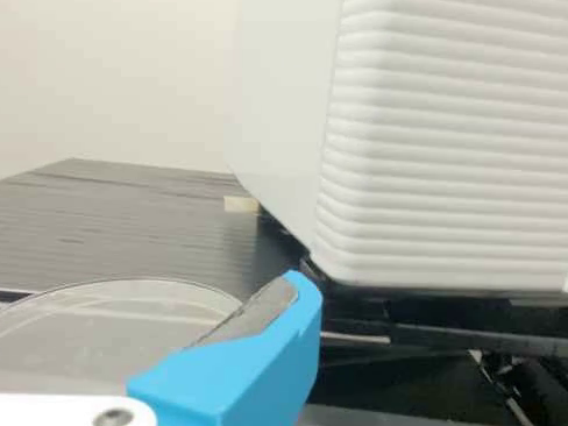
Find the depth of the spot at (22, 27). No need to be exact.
87 centimeters

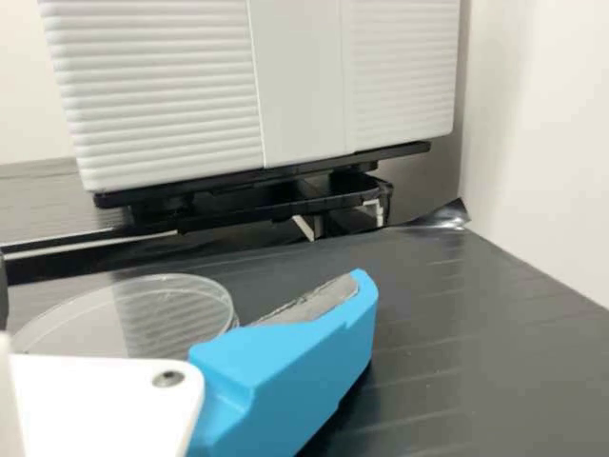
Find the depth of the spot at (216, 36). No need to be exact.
28 centimeters

